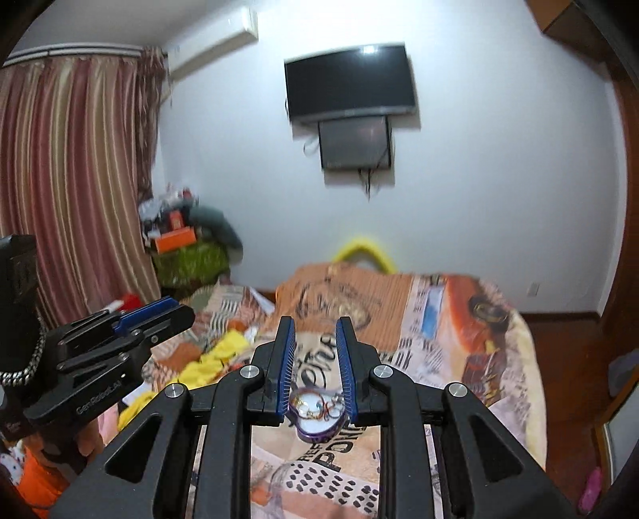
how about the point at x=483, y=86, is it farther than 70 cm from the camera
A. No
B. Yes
B
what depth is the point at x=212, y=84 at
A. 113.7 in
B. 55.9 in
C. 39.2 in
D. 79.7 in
B
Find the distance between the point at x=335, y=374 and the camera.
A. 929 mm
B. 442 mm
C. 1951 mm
B
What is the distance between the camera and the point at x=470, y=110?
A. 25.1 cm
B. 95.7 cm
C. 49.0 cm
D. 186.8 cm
B
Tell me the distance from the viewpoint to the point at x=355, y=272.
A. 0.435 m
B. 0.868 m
B
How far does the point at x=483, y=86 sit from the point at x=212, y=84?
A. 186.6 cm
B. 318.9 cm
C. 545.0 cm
A
